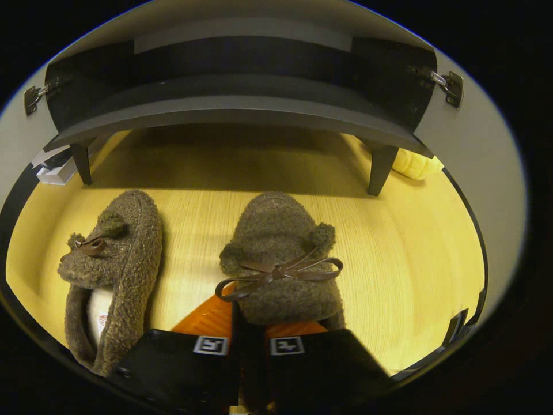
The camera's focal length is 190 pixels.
(1) I'm trying to tell which is farther from the camera, the point at (x=293, y=262) or the point at (x=205, y=235).
Solution: the point at (x=205, y=235)
(2) Is the gap between the camera and the point at (x=400, y=271) smaller than 40 cm? (Y/N)
Solution: Y
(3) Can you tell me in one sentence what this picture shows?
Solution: A gripper with orange fingertips is at a fuzzy brown slipper with a bow, with a matching slipper to its left, on a light wood-grain surface in front of a dark, low shelf-like piece on legs.
(4) I need to know which is nearer the camera, the point at (x=368, y=272) or the fuzzy brown bow-tied slipper at (x=283, y=259).
Solution: the fuzzy brown bow-tied slipper at (x=283, y=259)
(5) Depth check: is the point at (x=124, y=203) in front of the point at (x=402, y=216) from the camera's point of view? (Y/N)
Solution: Y
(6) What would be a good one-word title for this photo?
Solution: Slippers
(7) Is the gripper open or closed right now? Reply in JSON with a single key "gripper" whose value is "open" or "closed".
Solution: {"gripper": "open"}
